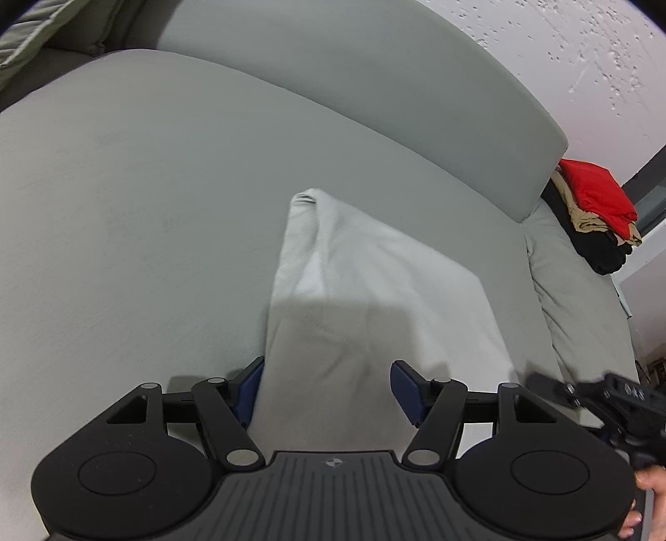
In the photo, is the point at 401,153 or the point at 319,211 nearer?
the point at 319,211

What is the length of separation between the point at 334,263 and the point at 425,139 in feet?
1.18

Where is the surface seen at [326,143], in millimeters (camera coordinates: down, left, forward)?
(-170, 10, 320)

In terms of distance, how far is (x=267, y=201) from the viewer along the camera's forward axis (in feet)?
0.75

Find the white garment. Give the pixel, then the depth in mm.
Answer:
[374, 300], 212 mm

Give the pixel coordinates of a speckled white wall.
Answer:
(583, 50)

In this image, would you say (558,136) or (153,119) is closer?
(153,119)

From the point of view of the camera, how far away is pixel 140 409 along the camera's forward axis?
7.8 cm

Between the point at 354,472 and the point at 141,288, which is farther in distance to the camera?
the point at 141,288

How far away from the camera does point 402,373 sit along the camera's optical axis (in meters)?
0.13

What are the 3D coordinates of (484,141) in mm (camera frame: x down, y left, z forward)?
(-268, -261, 451)

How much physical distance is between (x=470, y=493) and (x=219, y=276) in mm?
167

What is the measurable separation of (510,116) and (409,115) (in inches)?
7.94

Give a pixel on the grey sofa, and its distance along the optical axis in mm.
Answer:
(145,232), 164 mm

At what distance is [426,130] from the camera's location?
0.44 meters

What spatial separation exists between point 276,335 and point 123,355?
0.08 metres

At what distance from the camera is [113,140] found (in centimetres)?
18.6

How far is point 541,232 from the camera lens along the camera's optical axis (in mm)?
527

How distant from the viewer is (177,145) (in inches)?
8.52

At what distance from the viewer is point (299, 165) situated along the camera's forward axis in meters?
0.27
